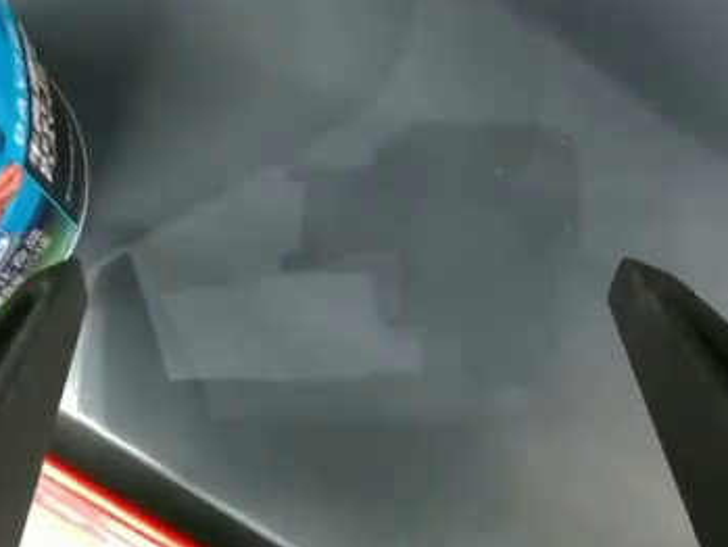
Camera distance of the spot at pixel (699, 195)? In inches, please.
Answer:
7.3 inches
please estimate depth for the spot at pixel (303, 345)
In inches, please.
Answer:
6.0 inches
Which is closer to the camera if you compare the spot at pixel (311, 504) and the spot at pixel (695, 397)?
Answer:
the spot at pixel (695, 397)
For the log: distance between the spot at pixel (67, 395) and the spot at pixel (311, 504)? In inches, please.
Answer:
2.2 inches
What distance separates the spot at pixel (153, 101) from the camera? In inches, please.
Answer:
6.0 inches
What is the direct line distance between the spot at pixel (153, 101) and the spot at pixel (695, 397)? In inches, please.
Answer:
4.8 inches
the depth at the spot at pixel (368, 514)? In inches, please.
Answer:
5.8 inches
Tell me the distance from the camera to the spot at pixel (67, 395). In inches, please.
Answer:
5.4 inches
